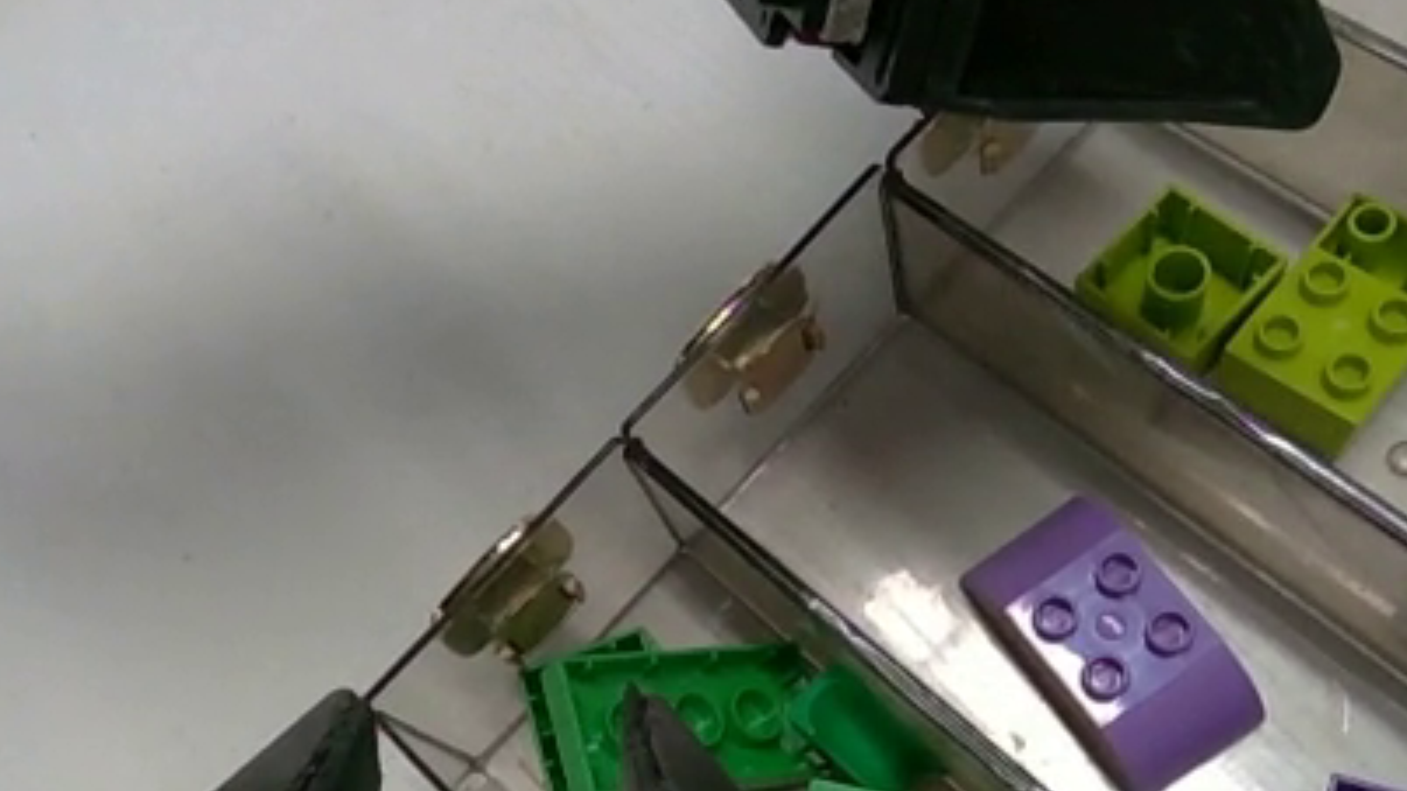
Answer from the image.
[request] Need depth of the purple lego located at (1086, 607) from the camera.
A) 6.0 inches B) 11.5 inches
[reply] B) 11.5 inches
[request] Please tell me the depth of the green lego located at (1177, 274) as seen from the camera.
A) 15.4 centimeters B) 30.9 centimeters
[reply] B) 30.9 centimeters
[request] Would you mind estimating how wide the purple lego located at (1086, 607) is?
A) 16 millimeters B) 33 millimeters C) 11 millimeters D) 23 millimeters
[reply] B) 33 millimeters
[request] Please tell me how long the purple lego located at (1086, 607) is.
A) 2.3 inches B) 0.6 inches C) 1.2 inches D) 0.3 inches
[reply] A) 2.3 inches
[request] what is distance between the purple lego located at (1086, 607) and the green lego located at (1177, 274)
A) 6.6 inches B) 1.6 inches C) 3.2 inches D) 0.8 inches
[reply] C) 3.2 inches
